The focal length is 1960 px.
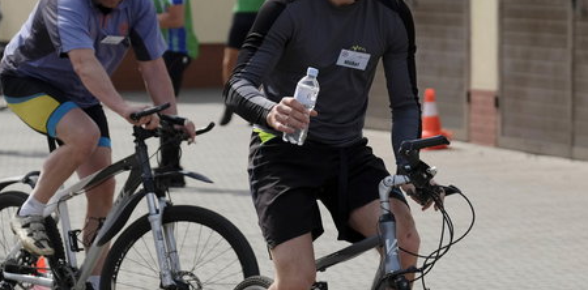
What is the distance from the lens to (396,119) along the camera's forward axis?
20.5ft

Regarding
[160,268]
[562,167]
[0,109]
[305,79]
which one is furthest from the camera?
[0,109]

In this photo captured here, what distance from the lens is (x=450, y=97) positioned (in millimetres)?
18089

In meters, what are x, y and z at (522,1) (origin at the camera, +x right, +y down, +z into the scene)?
(1.95, -1.22, 16.85)

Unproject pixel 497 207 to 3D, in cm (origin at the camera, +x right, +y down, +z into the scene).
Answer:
(140, 43, 1353)

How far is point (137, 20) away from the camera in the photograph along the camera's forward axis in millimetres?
8224

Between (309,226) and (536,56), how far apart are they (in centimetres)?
1088

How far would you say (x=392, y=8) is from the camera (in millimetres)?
6198

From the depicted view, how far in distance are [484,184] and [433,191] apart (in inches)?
363

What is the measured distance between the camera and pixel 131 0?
8193mm

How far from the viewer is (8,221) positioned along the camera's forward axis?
8433 mm

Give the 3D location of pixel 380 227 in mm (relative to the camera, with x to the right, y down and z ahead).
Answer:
(254, 243, 5737)

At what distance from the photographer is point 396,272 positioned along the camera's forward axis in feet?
18.2

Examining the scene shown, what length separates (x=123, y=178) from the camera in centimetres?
1547

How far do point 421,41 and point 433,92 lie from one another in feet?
3.71

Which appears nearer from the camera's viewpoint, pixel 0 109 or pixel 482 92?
pixel 482 92

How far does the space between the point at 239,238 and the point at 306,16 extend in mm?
1827

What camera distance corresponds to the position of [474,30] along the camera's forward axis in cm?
1767

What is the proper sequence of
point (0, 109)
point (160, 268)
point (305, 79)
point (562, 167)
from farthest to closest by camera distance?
1. point (0, 109)
2. point (562, 167)
3. point (160, 268)
4. point (305, 79)

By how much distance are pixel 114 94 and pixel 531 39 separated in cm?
938

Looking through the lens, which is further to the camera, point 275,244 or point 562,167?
point 562,167

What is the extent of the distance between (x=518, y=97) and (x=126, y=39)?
9104 millimetres

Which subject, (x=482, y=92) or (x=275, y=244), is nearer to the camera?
(x=275, y=244)
